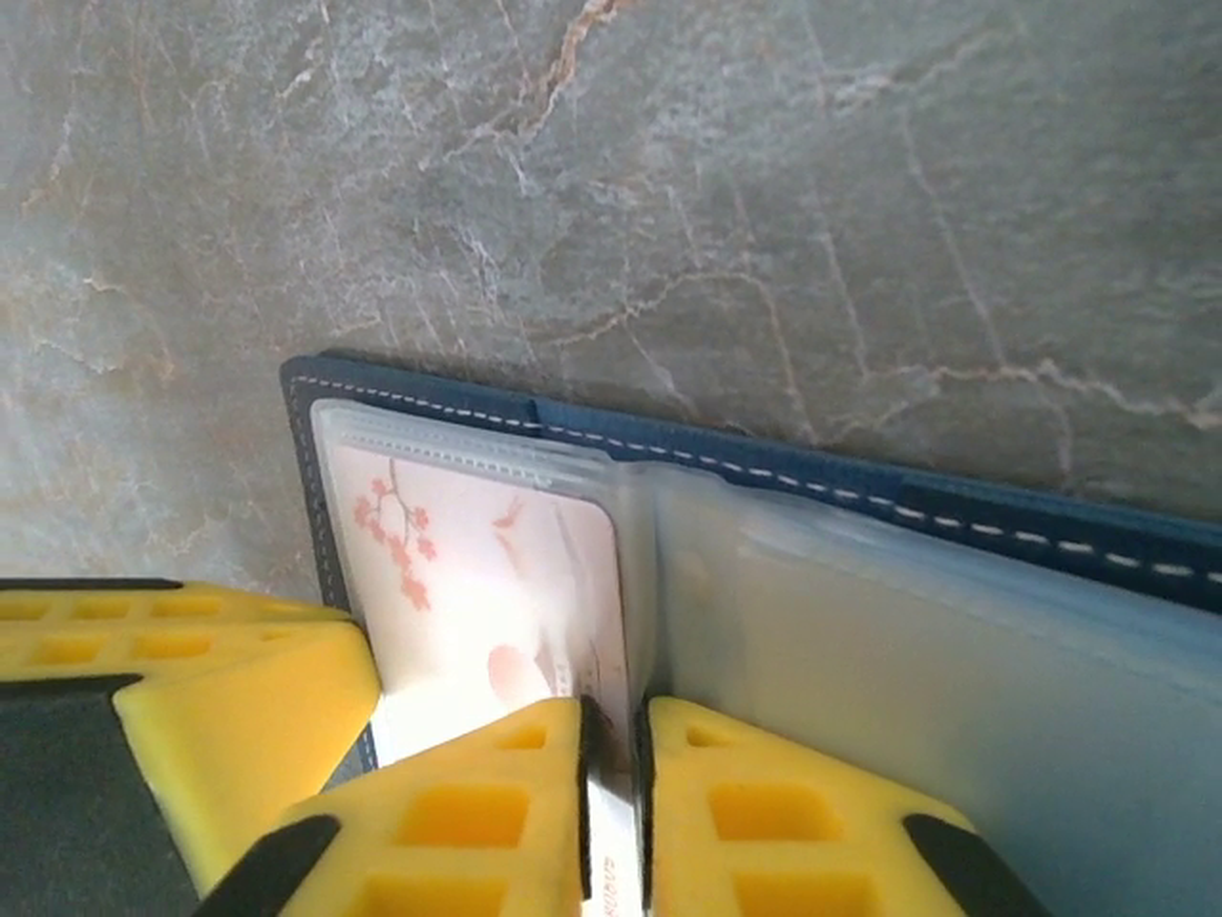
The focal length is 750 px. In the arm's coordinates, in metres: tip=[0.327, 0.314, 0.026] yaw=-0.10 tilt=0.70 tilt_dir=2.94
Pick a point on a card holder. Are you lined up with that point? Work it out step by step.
Card holder: pixel (879, 501)
Where the gripper would land if it went straight down: (621, 733)
Gap right in the image ~ 0.026 m
Gap up in the image ~ 0.039 m
Image right, in the arm's axes = (cos(yaw), sin(yaw)) = (cos(-0.10), sin(-0.10)) = (0.995, -0.100)
Image up, in the arm's axes = (-sin(yaw), cos(yaw)) = (0.100, 0.995)
Move = gap right * image right + gap up * image up = 0.026 * (0.995, -0.100) + 0.039 * (0.100, 0.995) = (0.030, 0.036) m
Goal = tip + move = (0.327, 0.314) + (0.030, 0.036) = (0.357, 0.350) m
Distance to move = sqrt(0.030**2 + 0.036**2) = 0.047 m
Lined up (within 0.02 m)? 0.047 >= 0.02, so no
